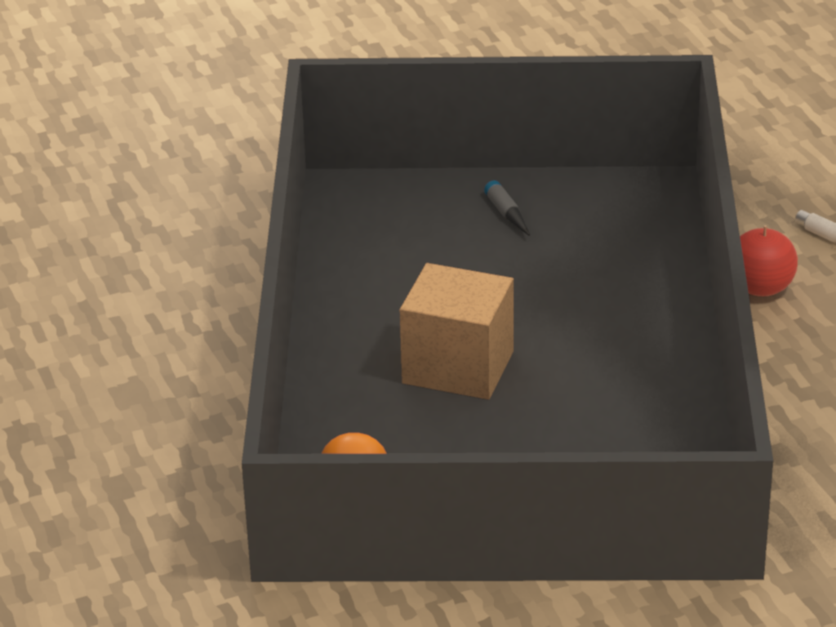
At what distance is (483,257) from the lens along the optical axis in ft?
7.635

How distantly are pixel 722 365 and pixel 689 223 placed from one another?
0.220 meters

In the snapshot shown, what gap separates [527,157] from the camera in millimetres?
2442

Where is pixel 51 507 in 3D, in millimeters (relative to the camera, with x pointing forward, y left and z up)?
(2059, 298, -158)

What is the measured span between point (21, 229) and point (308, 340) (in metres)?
0.334

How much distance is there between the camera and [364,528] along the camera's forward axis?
76.64 inches

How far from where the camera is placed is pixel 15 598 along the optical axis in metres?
1.973

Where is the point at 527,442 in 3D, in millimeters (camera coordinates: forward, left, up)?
(2108, -91, -108)

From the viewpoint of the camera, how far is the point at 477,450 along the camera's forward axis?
6.897ft

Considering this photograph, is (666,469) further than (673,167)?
No

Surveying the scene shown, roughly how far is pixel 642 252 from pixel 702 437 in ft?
0.892

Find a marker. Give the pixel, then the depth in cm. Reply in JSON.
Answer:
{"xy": [505, 205], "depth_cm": 236.8}

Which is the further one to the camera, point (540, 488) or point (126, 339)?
point (126, 339)

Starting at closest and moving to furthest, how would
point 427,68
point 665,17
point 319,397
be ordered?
point 319,397 < point 427,68 < point 665,17

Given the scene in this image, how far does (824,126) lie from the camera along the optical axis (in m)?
2.501

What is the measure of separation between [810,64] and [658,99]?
269 millimetres

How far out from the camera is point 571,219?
2.375 m

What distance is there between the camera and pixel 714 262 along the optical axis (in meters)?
2.251
